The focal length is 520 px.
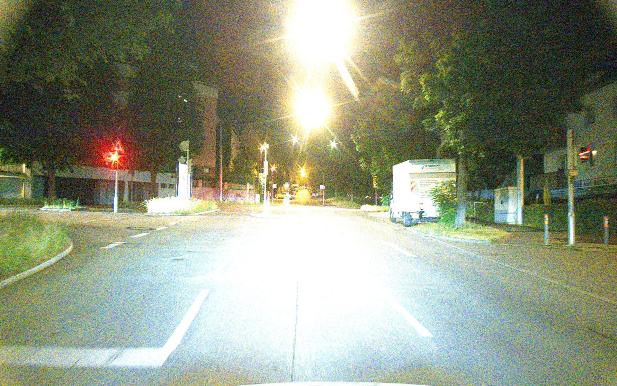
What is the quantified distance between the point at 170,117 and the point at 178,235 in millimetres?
25986

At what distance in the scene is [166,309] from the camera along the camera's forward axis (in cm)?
671

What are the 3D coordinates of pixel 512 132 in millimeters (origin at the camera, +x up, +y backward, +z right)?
(2028, -19178, 7361)

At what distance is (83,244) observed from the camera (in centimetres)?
1391

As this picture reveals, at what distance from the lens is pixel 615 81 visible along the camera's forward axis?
3103cm

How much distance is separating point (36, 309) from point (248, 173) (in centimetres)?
6232

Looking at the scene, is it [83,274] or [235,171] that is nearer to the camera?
[83,274]

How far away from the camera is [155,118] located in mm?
39853

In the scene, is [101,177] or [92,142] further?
[101,177]

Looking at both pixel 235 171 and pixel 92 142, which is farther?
pixel 235 171

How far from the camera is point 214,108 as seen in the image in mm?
65301

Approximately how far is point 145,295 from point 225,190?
54.8m

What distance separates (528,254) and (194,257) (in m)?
8.54

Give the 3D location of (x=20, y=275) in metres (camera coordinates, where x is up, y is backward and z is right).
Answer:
(-1.32, -8.47, -4.79)

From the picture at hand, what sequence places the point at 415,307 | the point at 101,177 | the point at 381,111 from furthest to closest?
the point at 101,177, the point at 381,111, the point at 415,307

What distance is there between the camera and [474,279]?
9769mm

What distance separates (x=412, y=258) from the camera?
12.6 meters

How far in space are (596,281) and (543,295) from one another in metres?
1.90

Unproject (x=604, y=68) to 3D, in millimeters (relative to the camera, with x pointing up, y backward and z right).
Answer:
(8081, -36127, 20242)

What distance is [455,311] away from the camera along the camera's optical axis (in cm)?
692

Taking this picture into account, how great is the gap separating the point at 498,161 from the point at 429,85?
30961 mm

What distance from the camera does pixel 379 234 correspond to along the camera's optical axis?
2049 cm

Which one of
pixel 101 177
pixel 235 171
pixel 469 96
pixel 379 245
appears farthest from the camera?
pixel 235 171
